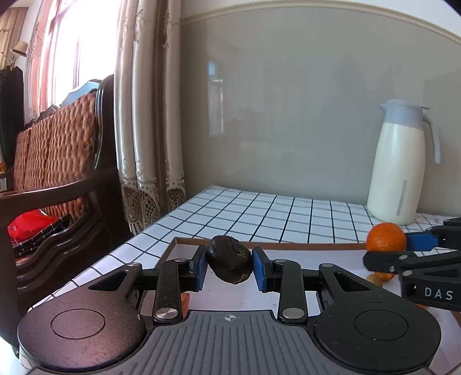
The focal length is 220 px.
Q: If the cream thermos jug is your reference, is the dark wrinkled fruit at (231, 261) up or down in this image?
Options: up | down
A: down
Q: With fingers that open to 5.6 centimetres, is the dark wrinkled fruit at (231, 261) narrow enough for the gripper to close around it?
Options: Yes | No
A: Yes
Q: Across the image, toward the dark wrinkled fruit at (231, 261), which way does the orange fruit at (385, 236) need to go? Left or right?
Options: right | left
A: left
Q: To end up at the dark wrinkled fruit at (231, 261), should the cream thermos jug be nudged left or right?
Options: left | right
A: left
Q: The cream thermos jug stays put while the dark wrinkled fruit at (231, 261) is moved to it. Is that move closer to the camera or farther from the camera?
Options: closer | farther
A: farther
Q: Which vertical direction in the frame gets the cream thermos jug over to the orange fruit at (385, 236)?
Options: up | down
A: down
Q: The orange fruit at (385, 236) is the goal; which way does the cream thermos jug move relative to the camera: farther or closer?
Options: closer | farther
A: closer
